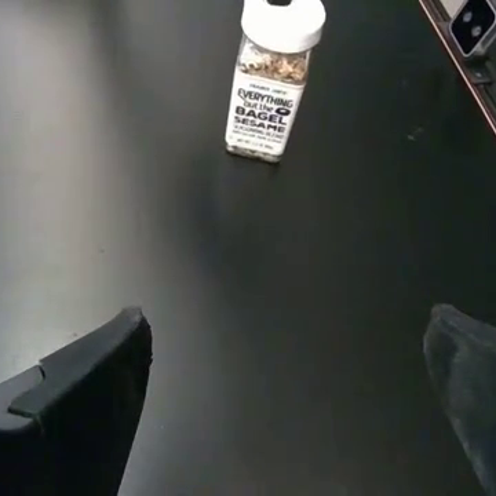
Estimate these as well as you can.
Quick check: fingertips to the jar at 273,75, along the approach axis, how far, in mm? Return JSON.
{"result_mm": 179}

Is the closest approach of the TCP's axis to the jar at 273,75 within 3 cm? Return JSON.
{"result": false}

